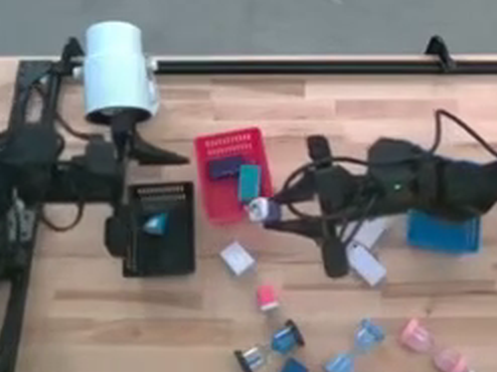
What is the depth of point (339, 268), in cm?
81.0
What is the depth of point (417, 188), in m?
0.80
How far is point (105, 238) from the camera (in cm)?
76.9
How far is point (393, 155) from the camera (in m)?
0.76
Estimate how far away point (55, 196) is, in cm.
79.6
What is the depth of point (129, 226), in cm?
78.7
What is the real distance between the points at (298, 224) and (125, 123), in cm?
26.0
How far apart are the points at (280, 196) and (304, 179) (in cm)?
4.3
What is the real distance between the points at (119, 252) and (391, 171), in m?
0.34
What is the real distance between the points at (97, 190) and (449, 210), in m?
0.43
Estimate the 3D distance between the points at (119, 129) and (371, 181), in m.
0.33
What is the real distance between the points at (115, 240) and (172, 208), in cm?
8.4
